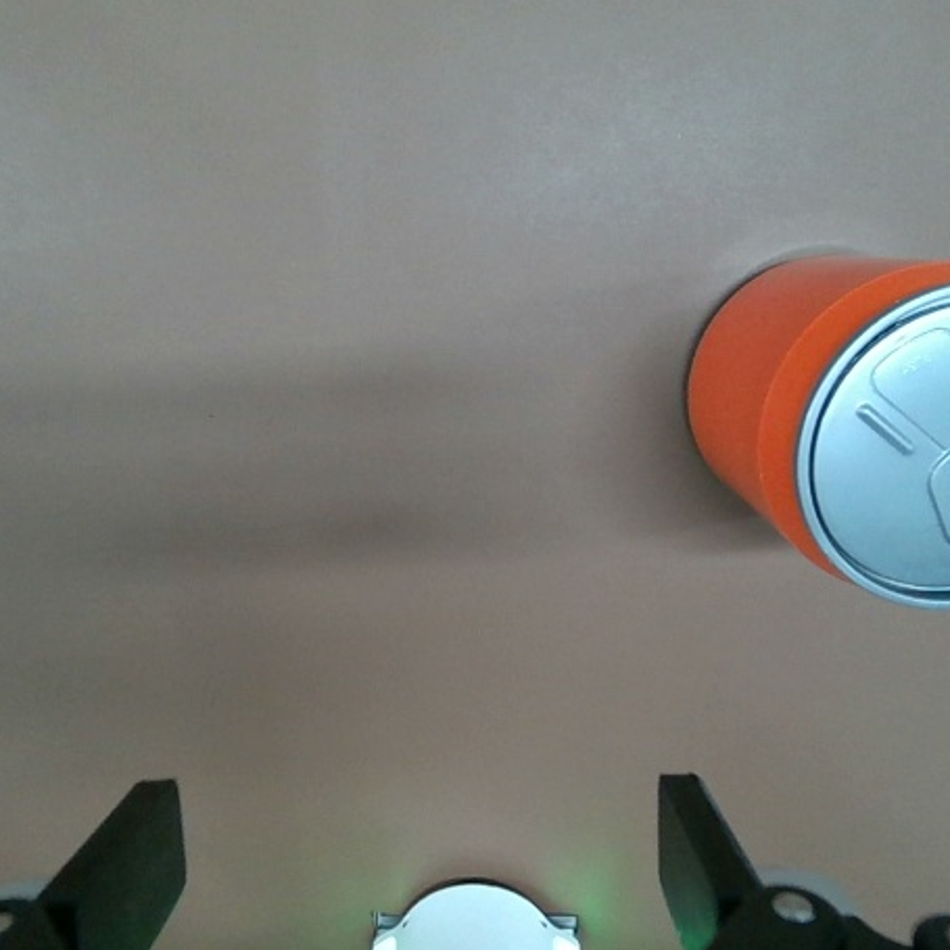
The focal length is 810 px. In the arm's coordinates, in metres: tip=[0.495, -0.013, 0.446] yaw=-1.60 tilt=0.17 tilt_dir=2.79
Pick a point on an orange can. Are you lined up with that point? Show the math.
Orange can: pixel (919, 429)
Spot straight below the gripper: (487, 405)
Gap right in the picture: about 0.214 m
Gap up in the picture: about 0.024 m (measured in the arm's xy plane; from this camera angle, the point appears below the landing spot)
Picture right, in the arm's axes = (cos(yaw), sin(yaw)) = (cos(-1.60), sin(-1.60)) = (-0.029, -1.000)
Picture up, in the arm's axes = (-sin(yaw), cos(yaw)) = (1.000, -0.029)
Move = gap right * picture right + gap up * picture up = 0.214 * (-0.029, -1.000) + 0.024 * (1.000, -0.029) = (0.018, -0.215) m
Target = tip + move = (0.495, -0.013) + (0.018, -0.215) = (0.513, -0.228) m
Distance to move = sqrt(0.018^2 + (-0.215)^2) = 0.216 m
Lined up (within 0.02 m)? 0.216 >= 0.02, so no
